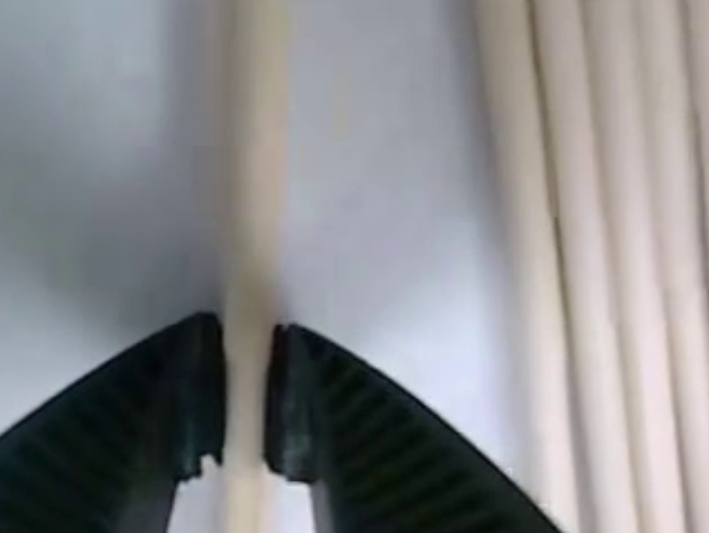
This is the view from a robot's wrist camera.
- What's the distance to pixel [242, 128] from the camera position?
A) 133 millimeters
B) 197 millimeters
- A
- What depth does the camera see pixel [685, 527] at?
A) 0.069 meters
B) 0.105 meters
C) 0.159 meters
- C
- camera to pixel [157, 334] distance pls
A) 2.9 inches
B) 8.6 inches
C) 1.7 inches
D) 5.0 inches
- D
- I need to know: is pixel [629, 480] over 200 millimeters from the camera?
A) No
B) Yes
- A
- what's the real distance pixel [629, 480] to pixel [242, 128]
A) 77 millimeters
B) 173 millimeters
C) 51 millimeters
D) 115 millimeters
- A
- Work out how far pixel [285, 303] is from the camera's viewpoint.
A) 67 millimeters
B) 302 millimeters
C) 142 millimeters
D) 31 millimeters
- C
